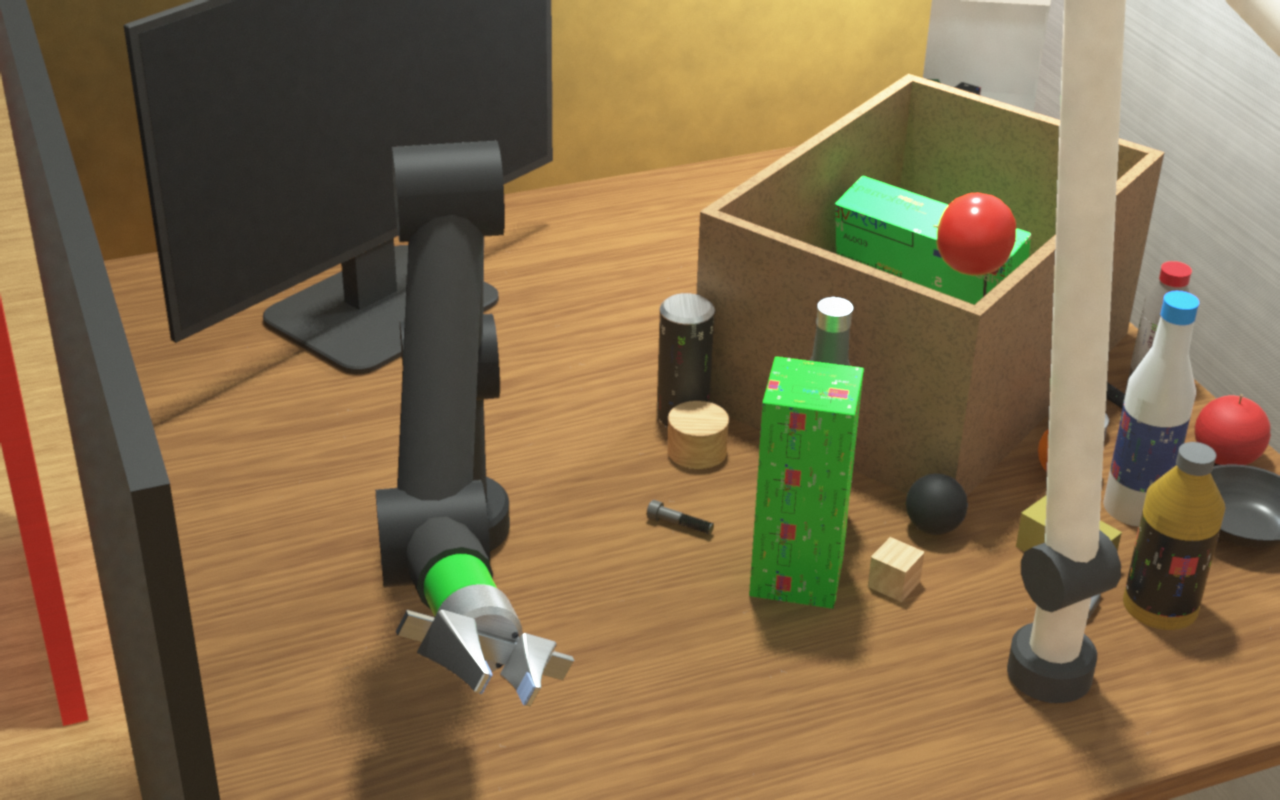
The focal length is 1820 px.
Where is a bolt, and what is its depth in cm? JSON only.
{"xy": [677, 517], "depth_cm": 168.6}
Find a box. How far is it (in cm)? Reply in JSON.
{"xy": [804, 481], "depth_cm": 153.3}
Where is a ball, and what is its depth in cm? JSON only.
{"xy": [936, 504], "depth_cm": 165.8}
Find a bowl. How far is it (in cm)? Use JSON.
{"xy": [1249, 505], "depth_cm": 173.3}
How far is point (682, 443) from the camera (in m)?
1.757
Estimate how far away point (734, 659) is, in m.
1.550
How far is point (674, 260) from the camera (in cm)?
209.8
